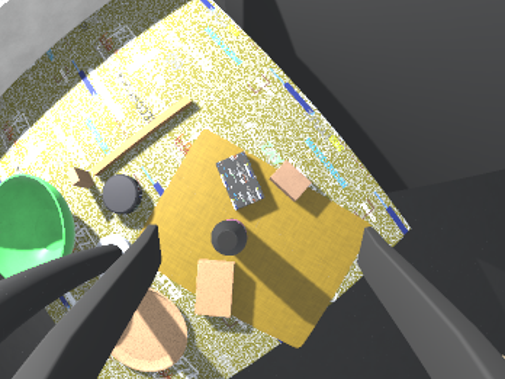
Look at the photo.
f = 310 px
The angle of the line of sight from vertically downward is 5 degrees.
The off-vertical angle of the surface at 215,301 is 90 degrees.
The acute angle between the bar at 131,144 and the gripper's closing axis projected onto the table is 38 degrees.
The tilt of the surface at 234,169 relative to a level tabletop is 0 degrees.
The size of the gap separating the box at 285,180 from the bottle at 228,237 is 0.11 metres.
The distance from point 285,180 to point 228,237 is 0.21 metres.
